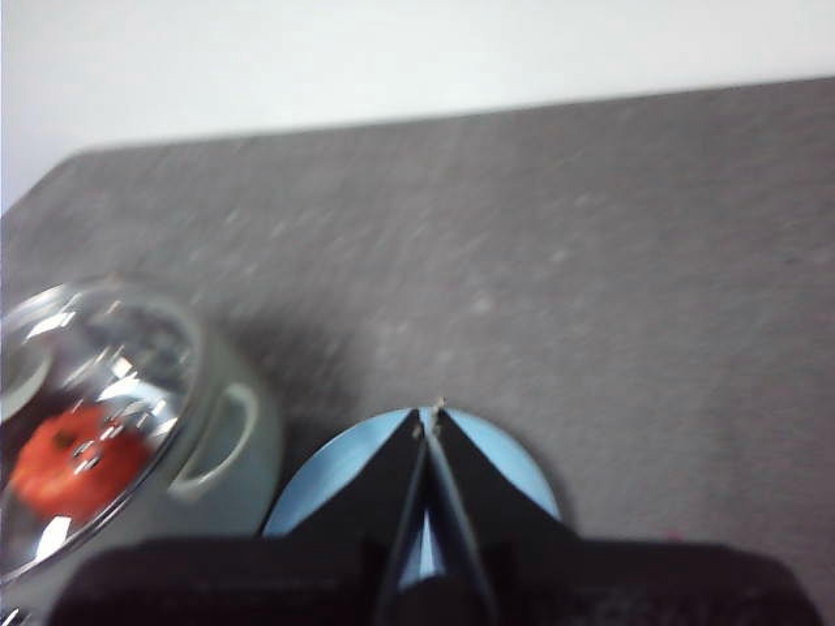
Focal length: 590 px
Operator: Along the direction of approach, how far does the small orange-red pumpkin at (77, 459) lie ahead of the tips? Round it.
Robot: To be level with the small orange-red pumpkin at (77, 459), the gripper must still advance 8 inches.
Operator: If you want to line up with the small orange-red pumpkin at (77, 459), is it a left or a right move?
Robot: Compared with the jaws, the small orange-red pumpkin at (77, 459) is off to the left.
